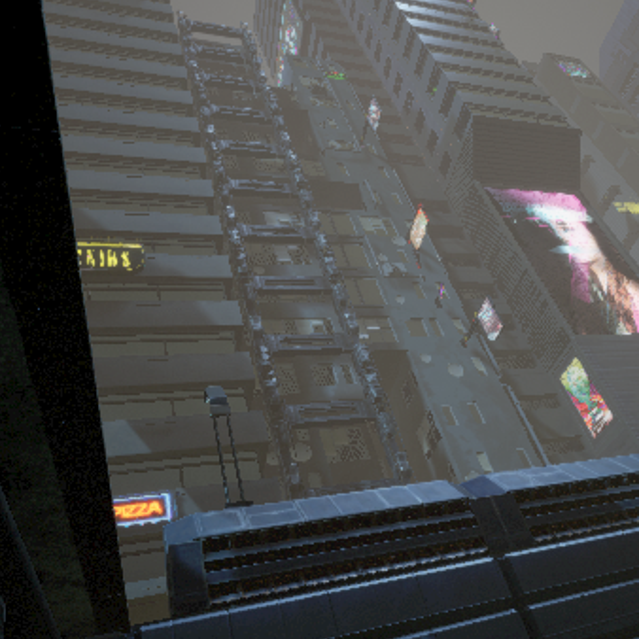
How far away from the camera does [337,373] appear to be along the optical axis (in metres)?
29.5

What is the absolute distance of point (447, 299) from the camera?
35.3 meters

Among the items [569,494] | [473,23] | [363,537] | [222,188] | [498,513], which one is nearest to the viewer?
[363,537]

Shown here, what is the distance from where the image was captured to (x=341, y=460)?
27782 millimetres

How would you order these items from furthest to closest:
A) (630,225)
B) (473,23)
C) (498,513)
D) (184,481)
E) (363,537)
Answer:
(630,225), (473,23), (184,481), (498,513), (363,537)

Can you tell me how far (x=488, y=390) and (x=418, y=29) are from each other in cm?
3491

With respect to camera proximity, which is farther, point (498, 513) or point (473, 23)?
point (473, 23)

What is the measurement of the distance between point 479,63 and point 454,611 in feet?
162

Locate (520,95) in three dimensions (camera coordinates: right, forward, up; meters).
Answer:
(15.78, 48.13, 17.08)

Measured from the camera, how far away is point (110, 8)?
45842 millimetres

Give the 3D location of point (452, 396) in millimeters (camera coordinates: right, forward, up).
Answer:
(6792, 29819, -3904)

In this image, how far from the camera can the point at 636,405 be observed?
29692mm

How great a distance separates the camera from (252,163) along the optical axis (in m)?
41.2

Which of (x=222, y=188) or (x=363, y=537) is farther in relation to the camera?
(x=222, y=188)

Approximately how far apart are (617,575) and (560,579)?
1.26 m

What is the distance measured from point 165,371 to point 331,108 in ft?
104

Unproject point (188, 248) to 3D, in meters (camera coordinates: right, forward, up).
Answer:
(-5.91, 29.83, 3.08)

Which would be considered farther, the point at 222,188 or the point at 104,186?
the point at 222,188

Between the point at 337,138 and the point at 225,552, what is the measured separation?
4001 cm

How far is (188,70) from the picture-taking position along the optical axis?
45102mm

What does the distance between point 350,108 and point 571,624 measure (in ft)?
152

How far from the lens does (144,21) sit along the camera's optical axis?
1769 inches

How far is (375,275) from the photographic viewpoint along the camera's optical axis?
35434 millimetres
